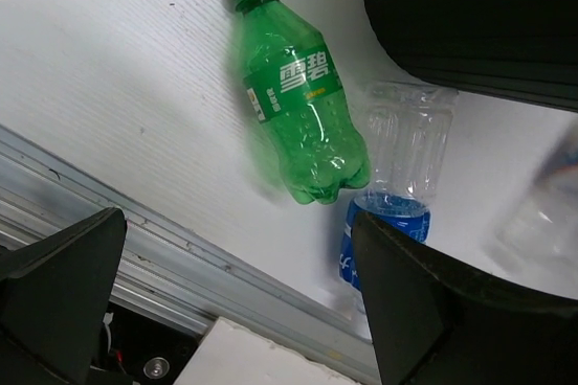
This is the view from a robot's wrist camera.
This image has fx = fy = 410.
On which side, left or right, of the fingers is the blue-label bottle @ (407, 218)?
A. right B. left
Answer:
A
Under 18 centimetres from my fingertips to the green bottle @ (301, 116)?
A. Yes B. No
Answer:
A
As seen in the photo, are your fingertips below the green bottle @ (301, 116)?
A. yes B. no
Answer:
A
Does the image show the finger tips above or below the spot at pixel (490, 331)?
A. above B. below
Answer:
A
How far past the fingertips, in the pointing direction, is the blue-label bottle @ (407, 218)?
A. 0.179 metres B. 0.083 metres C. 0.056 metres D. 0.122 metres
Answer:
B
